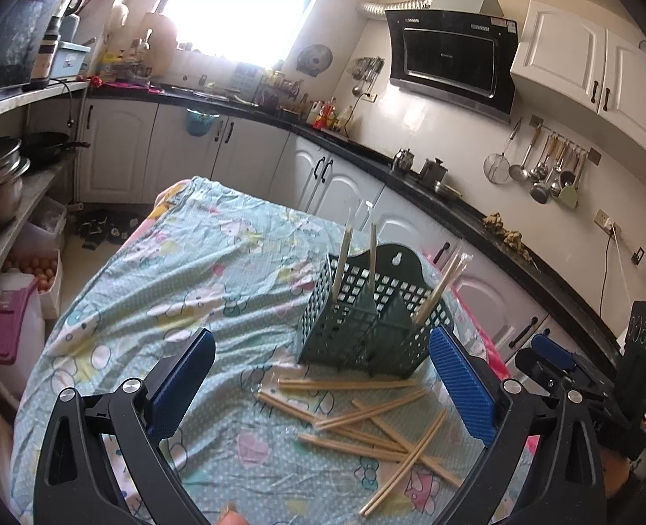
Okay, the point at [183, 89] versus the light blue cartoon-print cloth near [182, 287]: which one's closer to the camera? The light blue cartoon-print cloth near [182, 287] is nearer.
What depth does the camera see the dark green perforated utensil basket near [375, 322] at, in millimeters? It's roughly 281 mm from the lens.
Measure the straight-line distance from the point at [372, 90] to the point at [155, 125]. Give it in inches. Straight line: 60.4 in.
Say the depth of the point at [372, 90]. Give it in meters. The point at [372, 90] sits about 1.684 m away.
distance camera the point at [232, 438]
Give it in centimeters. I'd say 19.8 cm.
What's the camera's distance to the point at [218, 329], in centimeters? 29.7 cm.
